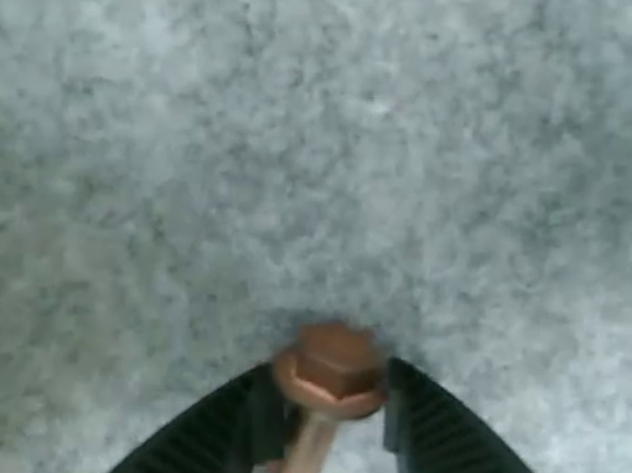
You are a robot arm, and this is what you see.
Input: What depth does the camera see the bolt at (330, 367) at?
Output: approx. 0.110 metres
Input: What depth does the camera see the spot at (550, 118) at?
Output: approx. 0.106 metres
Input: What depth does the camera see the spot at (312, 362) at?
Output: approx. 0.111 metres
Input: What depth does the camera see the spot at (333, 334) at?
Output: approx. 0.116 metres
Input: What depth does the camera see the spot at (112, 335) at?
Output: approx. 0.119 metres
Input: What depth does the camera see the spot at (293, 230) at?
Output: approx. 0.112 metres
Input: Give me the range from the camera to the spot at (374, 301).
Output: approx. 0.117 metres
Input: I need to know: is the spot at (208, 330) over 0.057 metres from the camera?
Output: yes
